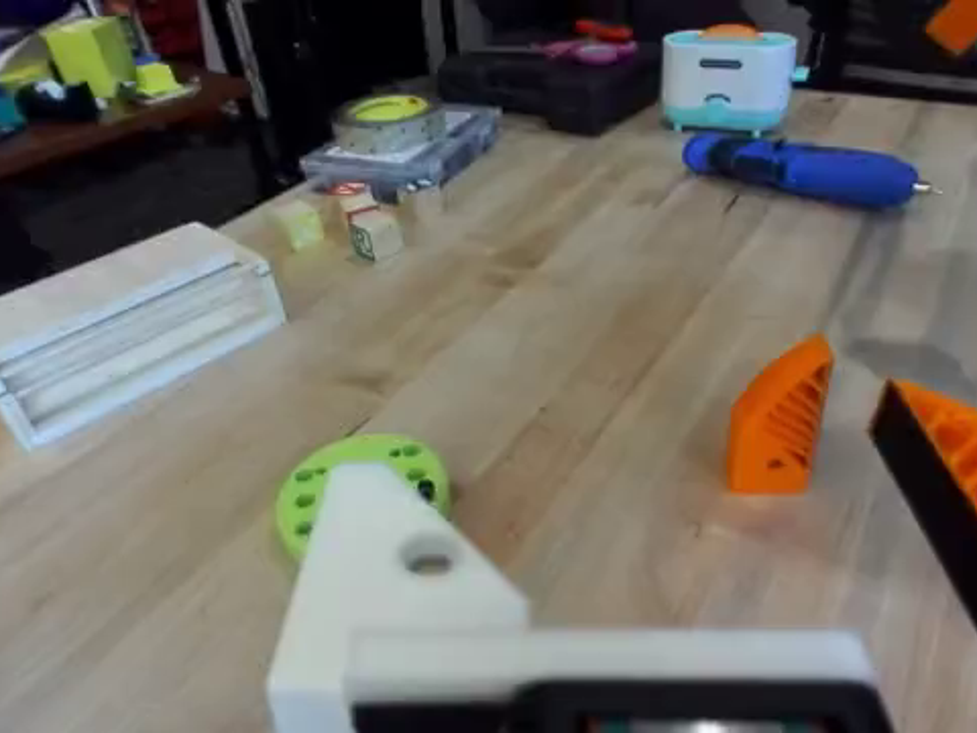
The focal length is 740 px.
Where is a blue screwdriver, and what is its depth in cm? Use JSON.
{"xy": [802, 167], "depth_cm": 64.0}
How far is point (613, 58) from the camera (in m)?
0.815
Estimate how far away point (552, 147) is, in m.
0.801
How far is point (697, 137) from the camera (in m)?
0.700
